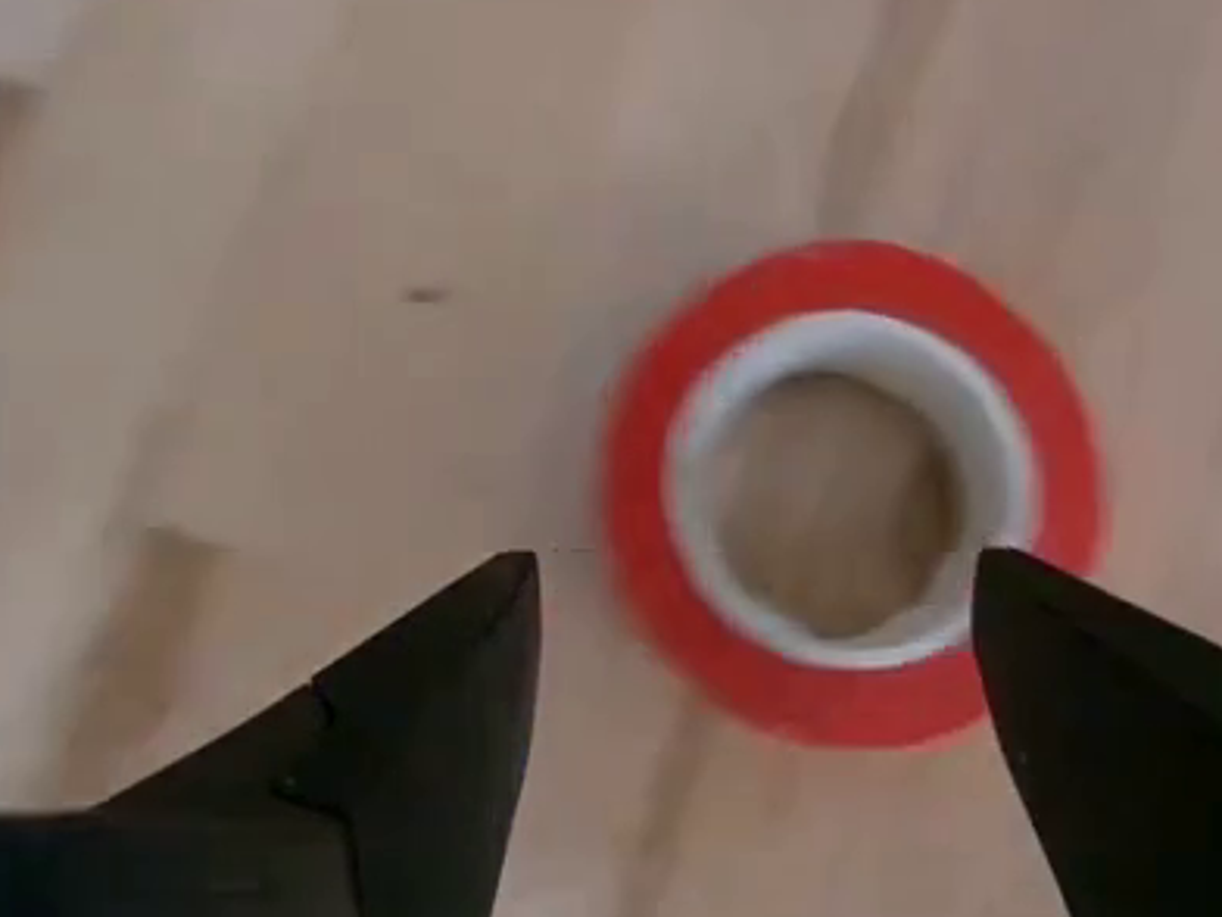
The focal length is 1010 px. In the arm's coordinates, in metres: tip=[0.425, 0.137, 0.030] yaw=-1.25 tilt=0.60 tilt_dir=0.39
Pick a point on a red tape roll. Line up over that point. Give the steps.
Red tape roll: at (902, 706)
Where the gripper would land: (764, 591)
Offset right in the picture ≈ 0.017 m
Offset up in the picture ≈ -0.014 m
Picture right, in the arm's axes = (cos(yaw), sin(yaw)) = (cos(-1.25), sin(-1.25)) = (0.315, -0.949)
Picture up, in the arm's axes = (-sin(yaw), cos(yaw)) = (0.949, 0.315)
Move = offset right * picture right + offset up * picture up = 0.017 * (0.315, -0.949) + (-0.014) * (0.949, 0.315) = (-0.008, -0.021) m
Target = tip + move = (0.425, 0.137) + (-0.008, -0.021) = (0.417, 0.116) m
Length of the move = sqrt((-0.008)^2 + (-0.021)^2) = 0.022 m
Already lined up (within 0.02 m)? 0.022 >= 0.02, so no
